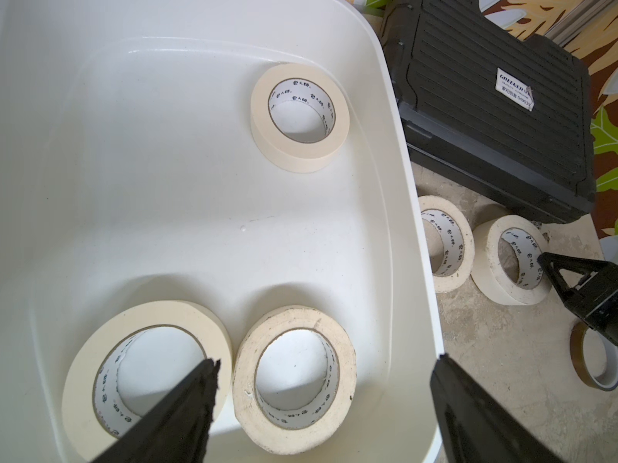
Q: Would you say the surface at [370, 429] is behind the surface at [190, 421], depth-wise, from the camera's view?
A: yes
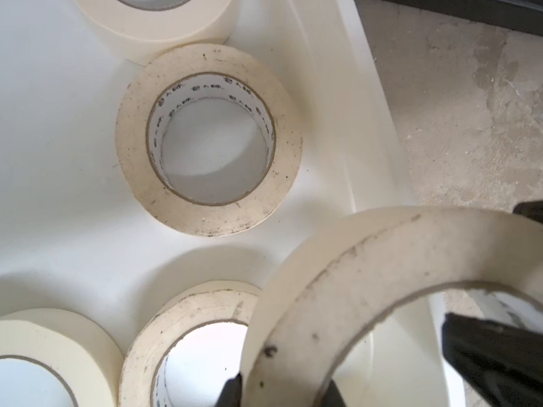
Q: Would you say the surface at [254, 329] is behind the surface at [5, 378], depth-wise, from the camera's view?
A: no
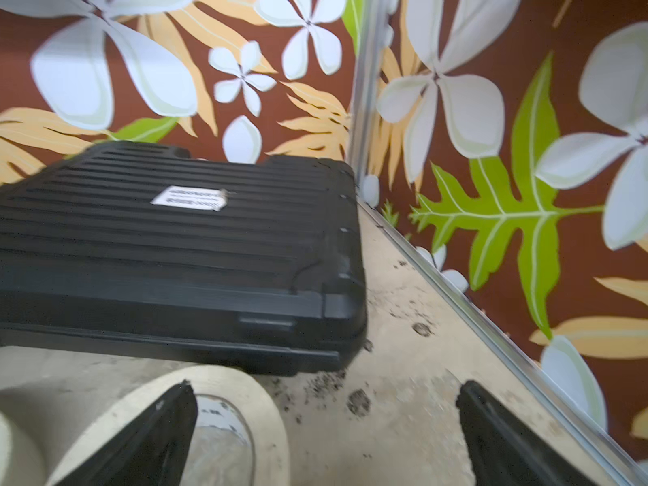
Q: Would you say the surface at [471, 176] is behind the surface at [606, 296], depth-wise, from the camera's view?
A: yes
